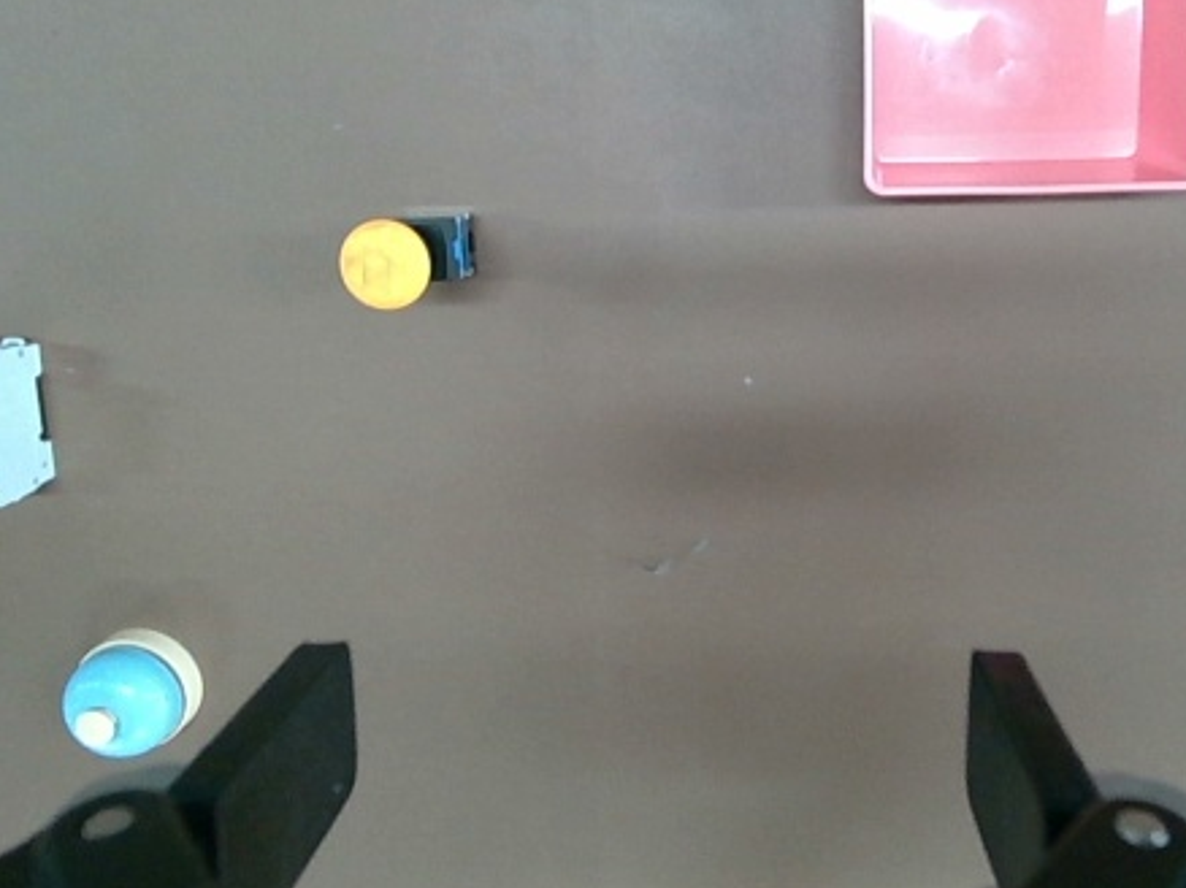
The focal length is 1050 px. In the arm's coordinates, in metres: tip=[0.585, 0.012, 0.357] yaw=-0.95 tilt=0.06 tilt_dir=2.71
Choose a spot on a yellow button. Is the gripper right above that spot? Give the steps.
Yellow button: pixel (388, 266)
Where the gripper would land: (747, 312)
Error right in the image ≈ -0.147 m
Error up in the image ≈ 0.033 m
Image right, in the arm's axes = (cos(yaw), sin(yaw)) = (cos(-0.95), sin(-0.95)) = (0.582, -0.813)
Image up, in the arm's axes = (-sin(yaw), cos(yaw)) = (0.813, 0.582)
Move = error right * image right + error up * image up = -0.147 * (0.582, -0.813) + 0.033 * (0.813, 0.582) = (-0.059, 0.139) m
Goal = tip + move = (0.585, 0.012) + (-0.059, 0.139) = (0.526, 0.151) m
Length of the move = sqrt((-0.059)^2 + 0.139^2) = 0.151 m
Lined up (within 0.02 m)? 0.151 >= 0.02, so no
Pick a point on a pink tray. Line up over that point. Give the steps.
Pink tray: pixel (1038, 50)
Where the gripper would land: (747, 312)
Error right in the image ≈ 0.139 m
Error up in the image ≈ 0.126 m
Image right, in the arm's axes = (cos(yaw), sin(yaw)) = (cos(-0.95), sin(-0.95)) = (0.582, -0.813)
Image up, in the arm's axes = (-sin(yaw), cos(yaw)) = (0.813, 0.582)
Move = error right * image right + error up * image up = 0.139 * (0.582, -0.813) + 0.126 * (0.813, 0.582) = (0.183, -0.040) m
Goal = tip + move = (0.585, 0.012) + (0.183, -0.040) = (0.768, -0.028) m
Length of the move = sqrt(0.183^2 + (-0.040)^2) = 0.187 m
Lined up before moving (within 0.02 m)? 0.187 >= 0.02, so no
